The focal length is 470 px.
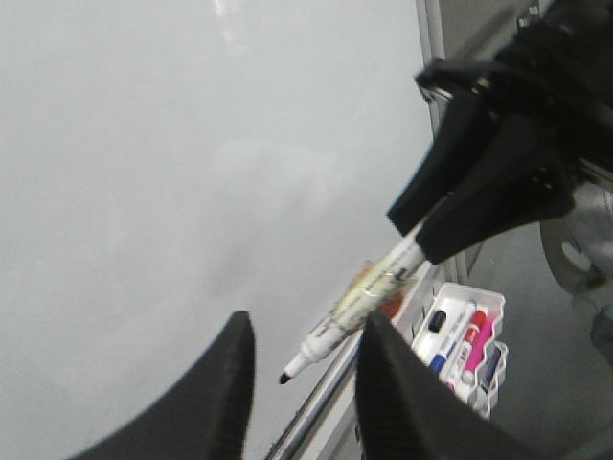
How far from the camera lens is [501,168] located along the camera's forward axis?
0.692ft

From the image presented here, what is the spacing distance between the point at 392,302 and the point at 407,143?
0.313 meters

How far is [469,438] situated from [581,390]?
1499 millimetres

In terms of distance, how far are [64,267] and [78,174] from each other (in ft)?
0.138

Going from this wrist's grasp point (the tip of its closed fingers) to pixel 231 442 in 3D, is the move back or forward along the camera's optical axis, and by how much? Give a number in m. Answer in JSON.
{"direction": "back", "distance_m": 0.037}

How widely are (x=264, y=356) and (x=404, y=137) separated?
0.285 meters

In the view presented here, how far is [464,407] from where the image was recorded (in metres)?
0.075

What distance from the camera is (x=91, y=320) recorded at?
225 millimetres

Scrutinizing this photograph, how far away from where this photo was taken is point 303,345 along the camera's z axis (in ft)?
0.775

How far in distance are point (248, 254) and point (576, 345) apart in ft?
4.752

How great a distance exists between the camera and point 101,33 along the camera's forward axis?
0.730 feet

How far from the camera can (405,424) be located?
7.0 centimetres

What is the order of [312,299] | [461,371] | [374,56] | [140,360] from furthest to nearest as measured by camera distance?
[461,371] > [374,56] > [312,299] > [140,360]

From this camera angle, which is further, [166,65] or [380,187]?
[380,187]

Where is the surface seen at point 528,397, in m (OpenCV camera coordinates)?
(0.607, 0.511, 1.310)

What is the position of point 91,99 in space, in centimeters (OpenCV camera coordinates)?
(-9.9, -5.2, 22.0)

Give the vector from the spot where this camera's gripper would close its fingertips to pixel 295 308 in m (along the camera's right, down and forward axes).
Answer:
(-0.009, 0.042, 0.248)

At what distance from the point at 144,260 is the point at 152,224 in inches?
0.74

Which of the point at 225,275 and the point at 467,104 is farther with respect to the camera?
the point at 225,275

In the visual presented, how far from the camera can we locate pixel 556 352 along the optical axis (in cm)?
142.2

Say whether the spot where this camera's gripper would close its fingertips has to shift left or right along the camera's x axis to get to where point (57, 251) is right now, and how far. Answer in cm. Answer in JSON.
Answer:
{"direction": "left", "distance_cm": 11.0}

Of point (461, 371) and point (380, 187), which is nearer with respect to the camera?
point (380, 187)

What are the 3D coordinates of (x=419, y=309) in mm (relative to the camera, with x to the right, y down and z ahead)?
(145, 127, 615)

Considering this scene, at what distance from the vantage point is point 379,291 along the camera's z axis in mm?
227

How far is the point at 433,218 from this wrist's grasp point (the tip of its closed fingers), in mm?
122

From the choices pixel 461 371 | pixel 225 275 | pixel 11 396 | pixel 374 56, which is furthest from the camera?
pixel 461 371

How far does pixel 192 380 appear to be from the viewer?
0.261 ft
